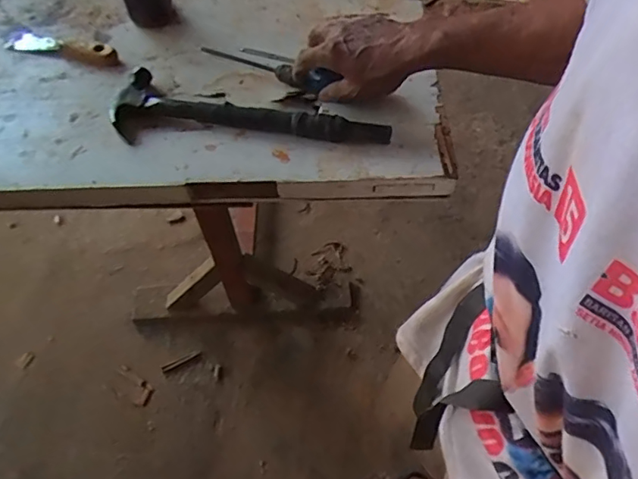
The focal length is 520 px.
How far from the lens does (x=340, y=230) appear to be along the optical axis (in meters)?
1.55

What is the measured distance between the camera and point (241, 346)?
4.426 ft

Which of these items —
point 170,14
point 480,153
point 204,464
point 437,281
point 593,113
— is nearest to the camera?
point 593,113

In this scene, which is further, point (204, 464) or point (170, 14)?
point (204, 464)

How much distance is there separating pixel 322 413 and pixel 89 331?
684mm

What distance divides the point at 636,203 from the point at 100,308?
1.45 m

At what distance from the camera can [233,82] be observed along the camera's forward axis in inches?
25.58

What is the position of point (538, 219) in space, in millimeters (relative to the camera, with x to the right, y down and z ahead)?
(118, -11, 277)

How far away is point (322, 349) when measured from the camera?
1.35 meters

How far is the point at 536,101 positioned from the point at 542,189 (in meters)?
1.72

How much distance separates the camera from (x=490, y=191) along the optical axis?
163.1 centimetres

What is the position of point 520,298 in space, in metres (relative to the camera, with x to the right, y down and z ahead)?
(0.124, 0.036, 0.316)

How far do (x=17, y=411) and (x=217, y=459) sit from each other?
51.0 cm

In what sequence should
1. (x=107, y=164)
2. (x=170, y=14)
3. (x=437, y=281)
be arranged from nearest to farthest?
(x=107, y=164) → (x=170, y=14) → (x=437, y=281)

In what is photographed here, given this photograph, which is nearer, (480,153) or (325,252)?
(325,252)

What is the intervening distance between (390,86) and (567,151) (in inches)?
12.55

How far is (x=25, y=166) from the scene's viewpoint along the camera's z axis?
23.28 inches

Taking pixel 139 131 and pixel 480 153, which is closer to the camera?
pixel 139 131

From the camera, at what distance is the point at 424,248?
4.948 feet

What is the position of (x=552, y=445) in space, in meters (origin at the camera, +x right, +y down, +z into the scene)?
(0.137, 0.121, 0.302)

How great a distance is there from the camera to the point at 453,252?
59.82 inches

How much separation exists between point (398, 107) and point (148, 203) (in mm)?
317

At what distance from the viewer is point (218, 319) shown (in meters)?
1.36
